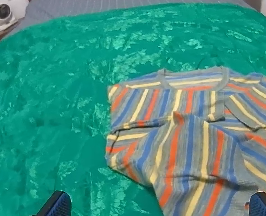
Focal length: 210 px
Input: what is distance of the green bedspread at (23, 127) to the camera
In meters, please. Digits only.
Output: 0.470
Input: What distance is the striped shirt at (203, 158) from the camera at, in meters? Digits only.
Output: 0.319
Input: dist the striped shirt at (203, 158) to the point at (3, 0), in meters? Digits only.
Output: 2.382
Input: From the camera's point of view, is the point at (253, 180) more than 0.1m away?
Output: yes
Input: Between the point at (221, 72) and the point at (148, 181), what's closest to the camera?
Output: point at (148, 181)
Input: Need depth of the point at (3, 0) from the camera. In meters, please. Digits only.
Output: 1.716
